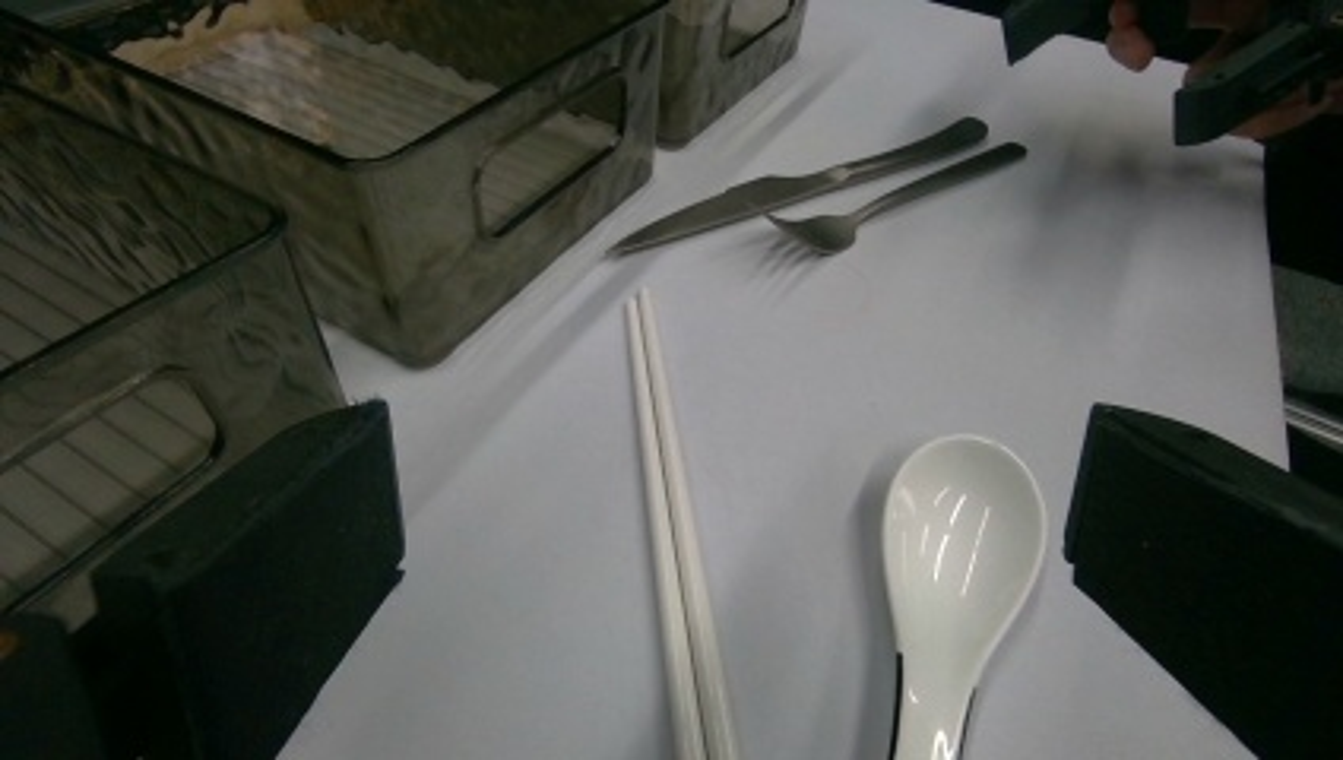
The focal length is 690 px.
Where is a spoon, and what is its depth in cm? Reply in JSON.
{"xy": [954, 555], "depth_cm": 19.5}
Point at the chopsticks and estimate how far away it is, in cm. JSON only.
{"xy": [676, 539], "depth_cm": 19.5}
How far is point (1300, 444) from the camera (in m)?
0.31
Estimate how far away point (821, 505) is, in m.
0.21
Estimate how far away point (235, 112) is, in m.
0.18
